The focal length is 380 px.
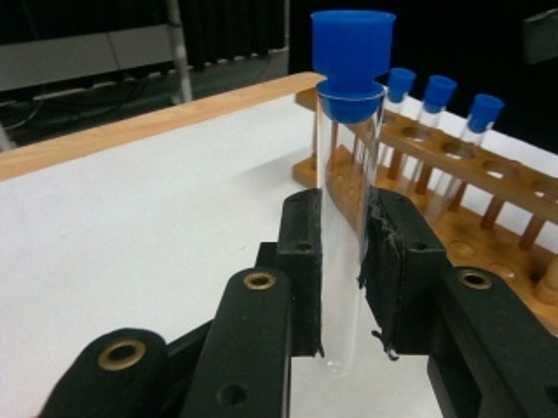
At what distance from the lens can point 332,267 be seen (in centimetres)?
8.7

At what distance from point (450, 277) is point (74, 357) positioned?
0.737ft

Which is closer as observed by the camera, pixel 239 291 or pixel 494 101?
pixel 239 291

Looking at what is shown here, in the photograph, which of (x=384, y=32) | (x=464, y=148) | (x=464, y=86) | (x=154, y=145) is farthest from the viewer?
(x=464, y=86)

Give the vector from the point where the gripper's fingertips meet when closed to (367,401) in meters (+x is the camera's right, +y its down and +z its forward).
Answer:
(0.029, 0.096, 0.088)

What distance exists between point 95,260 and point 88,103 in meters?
1.90

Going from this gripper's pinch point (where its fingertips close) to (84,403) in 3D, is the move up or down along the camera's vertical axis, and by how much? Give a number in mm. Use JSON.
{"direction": "down", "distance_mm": 18}

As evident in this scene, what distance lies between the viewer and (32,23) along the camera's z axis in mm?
1608

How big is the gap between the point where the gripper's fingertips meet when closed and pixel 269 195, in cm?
23.2

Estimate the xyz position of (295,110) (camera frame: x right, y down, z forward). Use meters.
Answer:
(0.022, -0.126, 0.483)

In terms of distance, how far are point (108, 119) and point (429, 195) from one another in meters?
1.79

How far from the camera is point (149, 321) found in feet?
0.79

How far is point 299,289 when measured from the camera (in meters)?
0.08

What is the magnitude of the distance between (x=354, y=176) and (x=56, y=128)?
6.408 ft

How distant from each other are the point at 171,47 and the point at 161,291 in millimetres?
1687

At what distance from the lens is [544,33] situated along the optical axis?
20.2 centimetres

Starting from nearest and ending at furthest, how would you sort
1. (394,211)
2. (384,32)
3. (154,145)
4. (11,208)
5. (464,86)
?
(384,32) → (394,211) → (11,208) → (154,145) → (464,86)

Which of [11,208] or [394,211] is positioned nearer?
[394,211]

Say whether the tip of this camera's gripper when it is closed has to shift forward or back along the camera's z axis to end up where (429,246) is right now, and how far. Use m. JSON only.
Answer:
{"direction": "back", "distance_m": 0.040}

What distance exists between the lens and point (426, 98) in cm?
23.4

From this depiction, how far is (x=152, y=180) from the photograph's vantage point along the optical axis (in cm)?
35.9

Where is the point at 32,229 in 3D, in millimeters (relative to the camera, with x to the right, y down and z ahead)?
(-190, 16, 306)

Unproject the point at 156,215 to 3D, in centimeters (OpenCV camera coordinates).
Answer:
(-10.0, 0.5, 32.1)

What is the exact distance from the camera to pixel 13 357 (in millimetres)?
223

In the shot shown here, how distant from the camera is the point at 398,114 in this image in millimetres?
270

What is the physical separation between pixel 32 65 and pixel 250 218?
1532 mm

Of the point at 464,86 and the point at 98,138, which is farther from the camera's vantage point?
the point at 464,86
